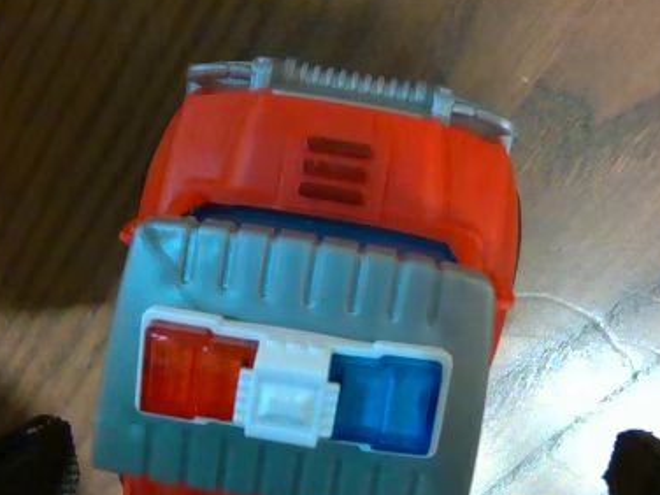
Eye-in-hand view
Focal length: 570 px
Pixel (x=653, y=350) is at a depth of 5 inches.
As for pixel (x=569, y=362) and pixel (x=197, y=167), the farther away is pixel (x=569, y=362).
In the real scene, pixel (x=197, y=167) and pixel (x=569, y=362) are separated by 4 inches, point to point.
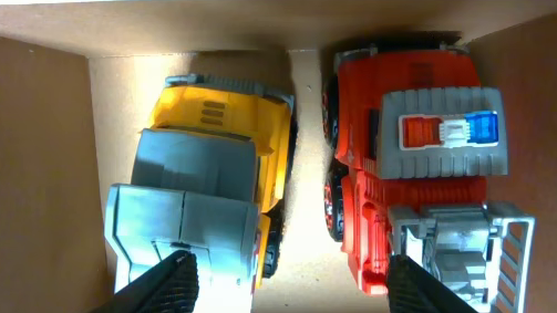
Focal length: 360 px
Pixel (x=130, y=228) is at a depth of 4 inches.
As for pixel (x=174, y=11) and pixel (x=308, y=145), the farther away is pixel (x=308, y=145).
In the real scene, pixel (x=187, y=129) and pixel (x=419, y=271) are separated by 3 inches, point to point.
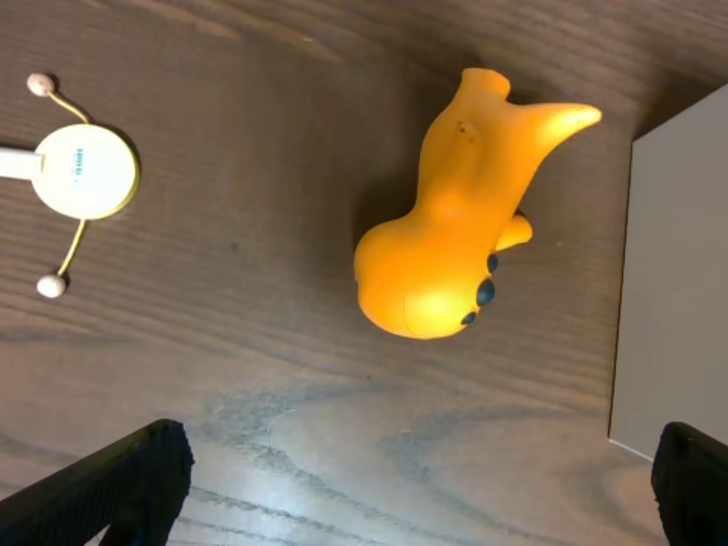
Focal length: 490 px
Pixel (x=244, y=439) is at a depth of 11 inches.
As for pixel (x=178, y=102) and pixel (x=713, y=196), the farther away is pixel (x=178, y=102).
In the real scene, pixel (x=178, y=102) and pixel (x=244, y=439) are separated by 8 inches, point to point.
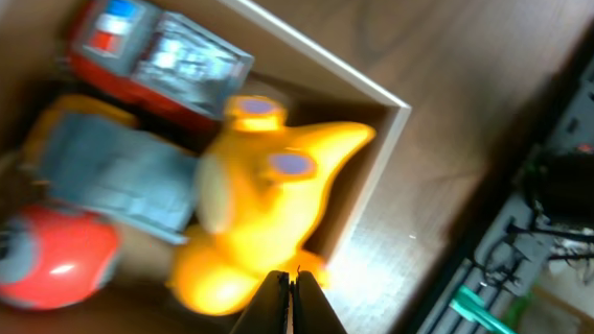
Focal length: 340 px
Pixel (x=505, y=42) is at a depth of 13 inches.
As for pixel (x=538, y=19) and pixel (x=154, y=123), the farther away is pixel (x=538, y=19).
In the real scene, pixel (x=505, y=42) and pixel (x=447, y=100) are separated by 3 inches, point to point.
